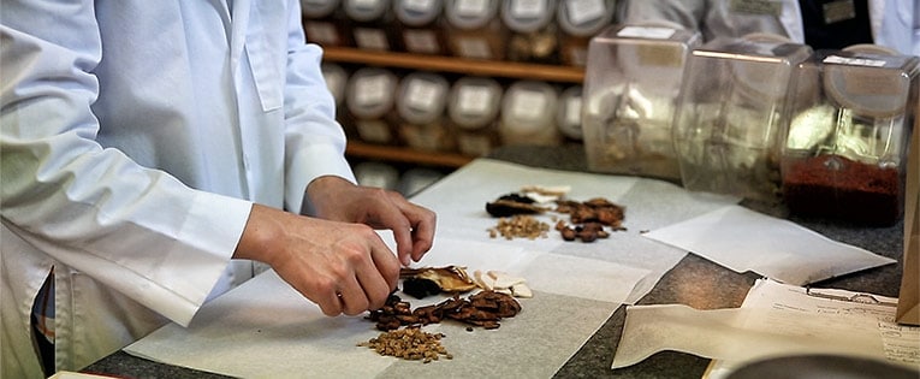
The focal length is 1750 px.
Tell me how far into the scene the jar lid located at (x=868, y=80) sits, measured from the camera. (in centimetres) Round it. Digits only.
199
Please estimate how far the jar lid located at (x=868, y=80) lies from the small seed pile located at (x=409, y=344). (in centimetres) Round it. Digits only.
67
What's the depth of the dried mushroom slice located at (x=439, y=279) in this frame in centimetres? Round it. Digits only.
179
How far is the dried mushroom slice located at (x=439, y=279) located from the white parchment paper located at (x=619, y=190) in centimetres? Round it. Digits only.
43
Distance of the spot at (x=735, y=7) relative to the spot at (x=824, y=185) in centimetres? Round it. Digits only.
41
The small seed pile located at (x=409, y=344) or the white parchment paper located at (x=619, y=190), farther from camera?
white parchment paper
